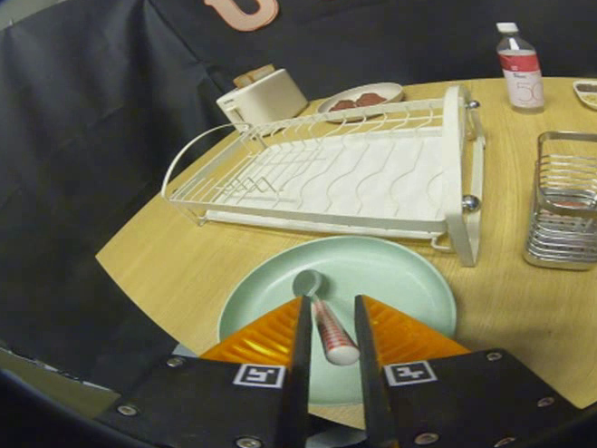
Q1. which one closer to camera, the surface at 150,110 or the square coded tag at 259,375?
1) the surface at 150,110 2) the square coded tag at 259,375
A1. 2

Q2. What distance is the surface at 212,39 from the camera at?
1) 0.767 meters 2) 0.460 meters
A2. 1

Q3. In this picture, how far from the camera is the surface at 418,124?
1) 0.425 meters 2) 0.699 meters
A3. 1

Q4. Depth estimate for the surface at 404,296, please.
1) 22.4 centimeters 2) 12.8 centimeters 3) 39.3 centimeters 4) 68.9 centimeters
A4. 1

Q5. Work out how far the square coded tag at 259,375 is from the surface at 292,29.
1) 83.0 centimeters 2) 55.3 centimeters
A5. 1

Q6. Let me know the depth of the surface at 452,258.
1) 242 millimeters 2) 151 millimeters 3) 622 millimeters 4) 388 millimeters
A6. 1

